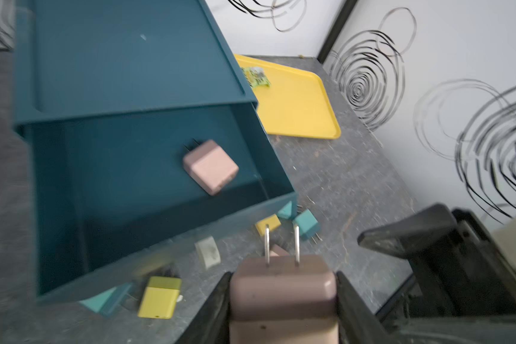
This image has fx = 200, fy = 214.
Question: For the green packet to reach the dusty pink cube-shaped plug, which vertical direction in the image does it need to move?
Answer: Down.

Question: Would the gripper, opening to 6 cm, be wide enough for the dusty pink cube-shaped plug?
Answer: Yes.

Question: Which way does the green packet need to move relative to the camera to reach the dusty pink cube-shaped plug, farther or closer?
Answer: Closer.

